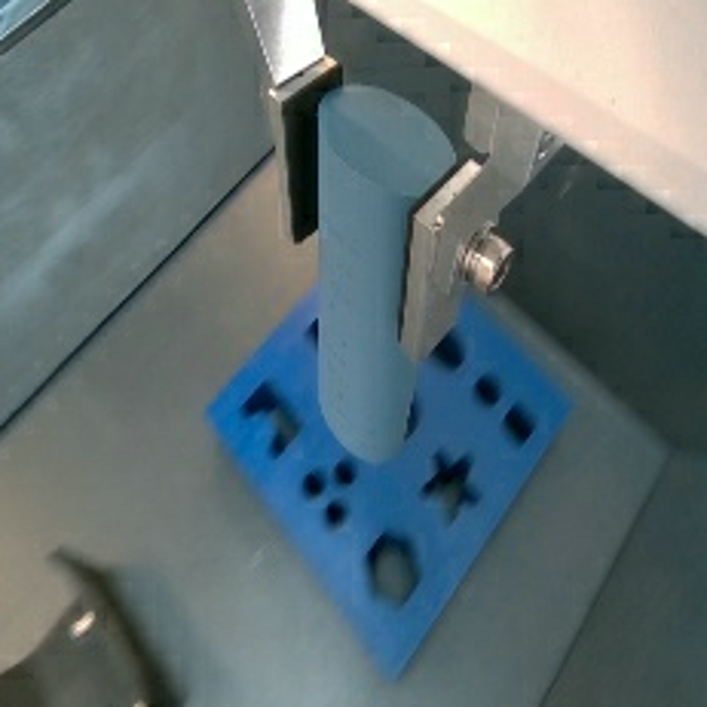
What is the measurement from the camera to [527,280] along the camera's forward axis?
1.553 ft

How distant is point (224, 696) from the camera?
387mm

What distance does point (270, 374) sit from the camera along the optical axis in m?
0.430

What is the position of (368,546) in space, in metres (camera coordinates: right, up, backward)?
(0.012, -0.114, -0.375)

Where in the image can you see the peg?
(368, 307)

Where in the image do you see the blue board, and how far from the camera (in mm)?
[353,570], 369 mm

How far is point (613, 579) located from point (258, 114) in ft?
1.707

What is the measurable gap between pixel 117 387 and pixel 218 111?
26.2cm

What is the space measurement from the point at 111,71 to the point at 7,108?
0.102 m

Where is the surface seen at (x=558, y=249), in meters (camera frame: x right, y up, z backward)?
(0.187, 0.071, -0.438)

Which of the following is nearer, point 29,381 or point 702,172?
point 702,172

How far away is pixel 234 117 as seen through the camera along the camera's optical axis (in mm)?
562

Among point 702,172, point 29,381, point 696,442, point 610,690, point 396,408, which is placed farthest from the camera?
point 29,381

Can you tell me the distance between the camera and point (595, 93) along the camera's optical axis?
0.222ft

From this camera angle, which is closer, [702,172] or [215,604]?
[702,172]

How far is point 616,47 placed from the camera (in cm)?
6.4

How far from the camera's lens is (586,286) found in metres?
0.434

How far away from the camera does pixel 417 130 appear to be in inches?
4.85

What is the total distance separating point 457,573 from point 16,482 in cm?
42.1
